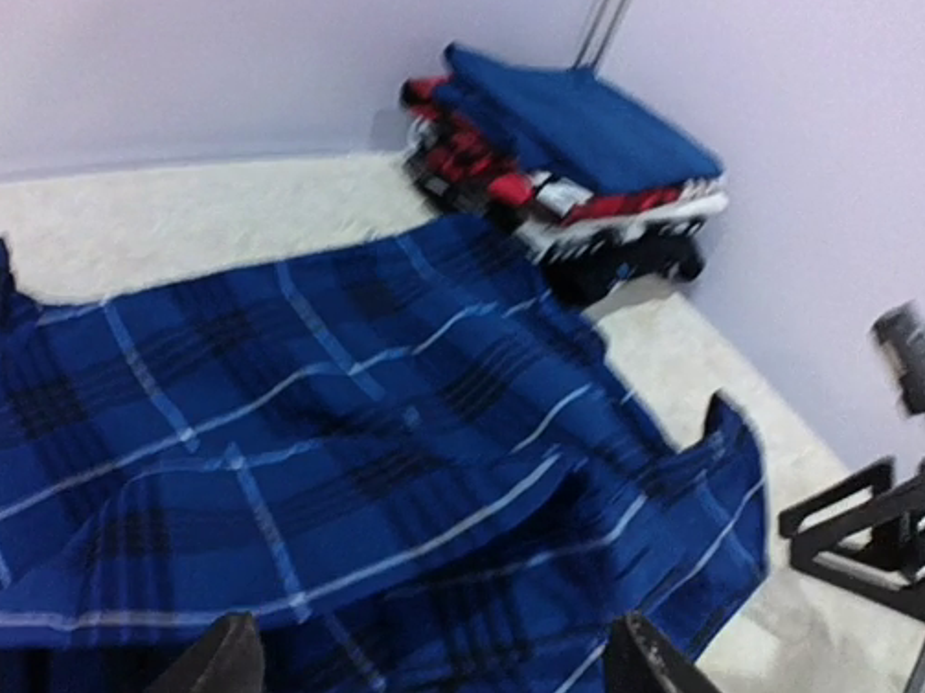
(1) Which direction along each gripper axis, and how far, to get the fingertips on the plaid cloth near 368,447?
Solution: 1.2 in to the left / 3.5 in down / 7.1 in forward
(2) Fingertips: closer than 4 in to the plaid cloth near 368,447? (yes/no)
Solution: No
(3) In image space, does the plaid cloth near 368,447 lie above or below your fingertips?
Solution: Above
